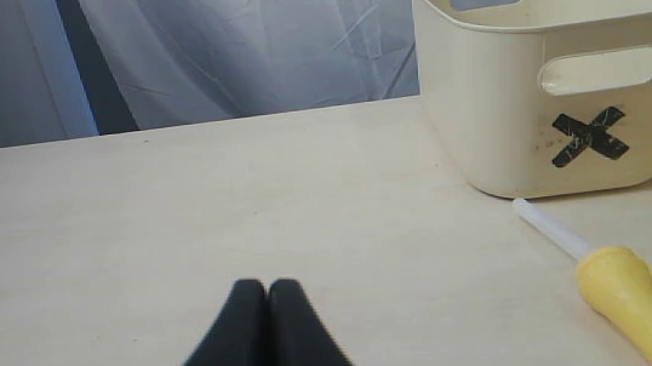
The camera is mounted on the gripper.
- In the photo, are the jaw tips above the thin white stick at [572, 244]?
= no
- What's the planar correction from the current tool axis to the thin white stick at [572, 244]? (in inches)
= 8.3 to the right, 5.0 down
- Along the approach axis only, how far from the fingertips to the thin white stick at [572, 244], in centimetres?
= 26.7
